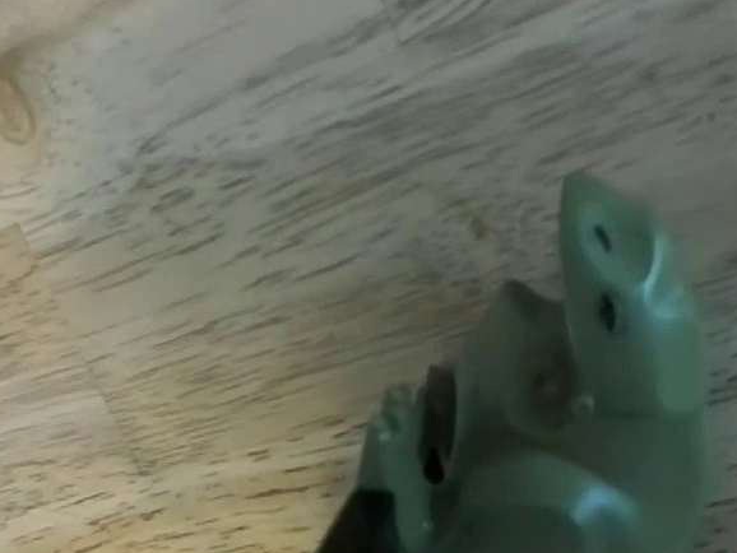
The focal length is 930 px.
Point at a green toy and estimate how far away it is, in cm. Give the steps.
Location: (555, 509)
Edge pixels: (422, 387), (702, 508)
Apparent size = √((702 − 422)² + (508 − 387)²) = 305 px
True size ≈ 5.3 cm
Depth = focal length × true size ÷ apparent size = 930 × 5.3 ÷ 305 = 16.2 cm
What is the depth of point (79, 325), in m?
0.216
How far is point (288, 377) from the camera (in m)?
0.205
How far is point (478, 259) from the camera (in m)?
0.184
